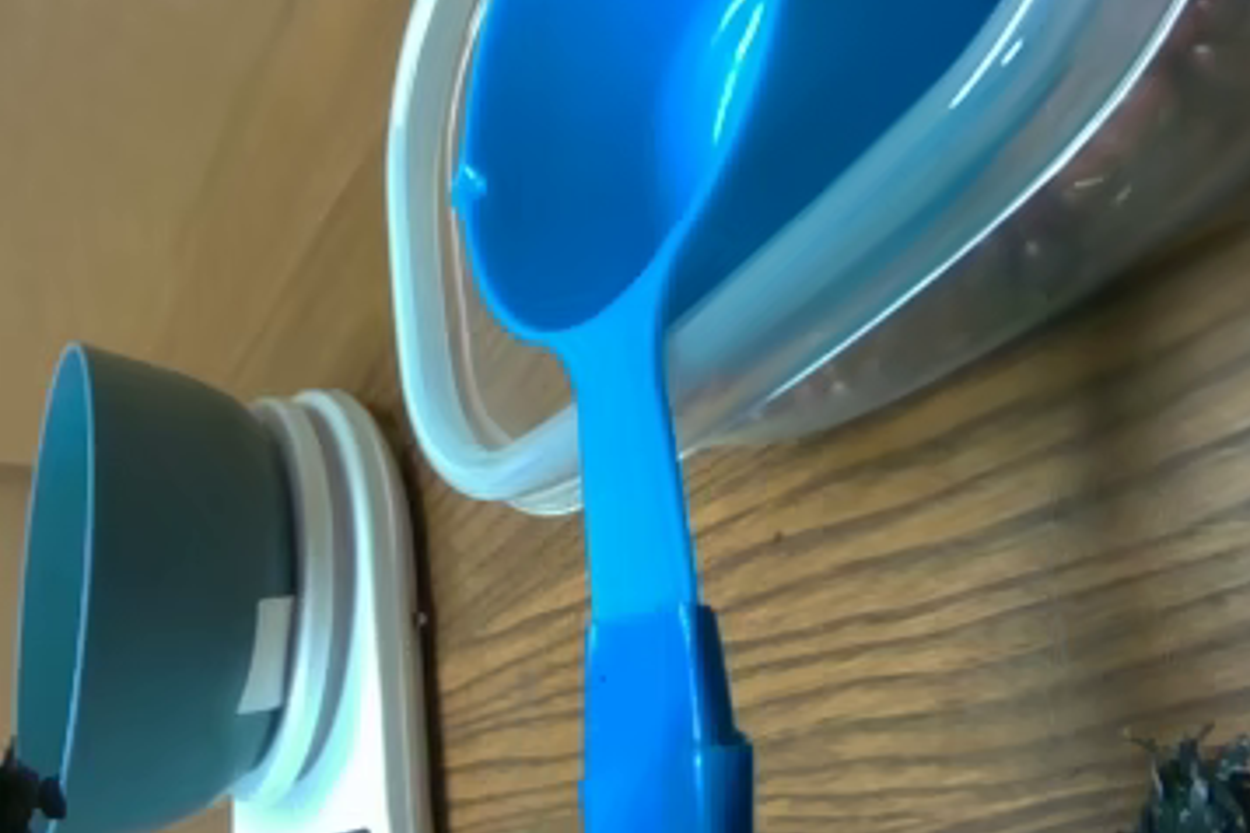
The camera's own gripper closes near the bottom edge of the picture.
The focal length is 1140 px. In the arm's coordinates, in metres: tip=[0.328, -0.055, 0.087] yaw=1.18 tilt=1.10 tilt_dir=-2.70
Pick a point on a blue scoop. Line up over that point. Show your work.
Blue scoop: at (775, 1)
Spot straight below the gripper: (1216, 753)
Gap right in the image ≈ 0.003 m
Gap up in the image ≈ 0.081 m
Image right, in the arm's axes = (cos(yaw), sin(yaw)) = (cos(1.18), sin(1.18)) = (0.381, 0.925)
Image up, in the arm's axes = (-sin(yaw), cos(yaw)) = (-0.925, 0.381)
Move = gap right · image right + gap up · image up = 0.003 · (0.381, 0.925) + 0.081 · (-0.925, 0.381) = (-0.074, 0.034) m
Target = tip + move = (0.328, -0.055) + (-0.074, 0.034) = (0.254, -0.021) m
Distance to move = √((-0.074)² + 0.034²) = 0.081 m
Lined up before moving (within 0.02 m)? 0.081 ≥ 0.02, so no
